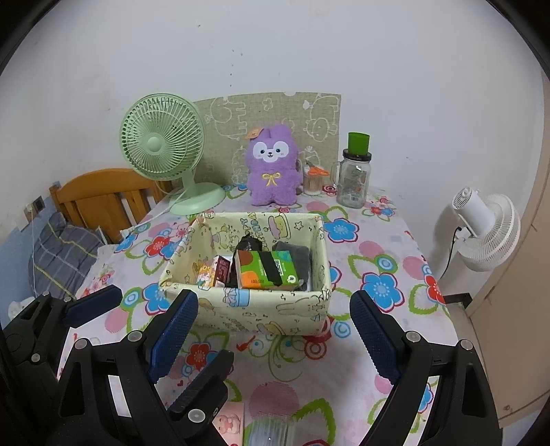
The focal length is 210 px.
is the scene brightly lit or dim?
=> brightly lit
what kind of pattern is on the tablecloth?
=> colorful flowers on white
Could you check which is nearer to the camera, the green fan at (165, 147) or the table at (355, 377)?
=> The table.
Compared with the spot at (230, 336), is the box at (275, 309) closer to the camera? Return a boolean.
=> True
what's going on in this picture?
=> a black gripper is reaching over a table where a box of assorted items sits in front of a fan, a plush toy and a jar.
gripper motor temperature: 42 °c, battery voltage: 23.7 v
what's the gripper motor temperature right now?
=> 42 °c
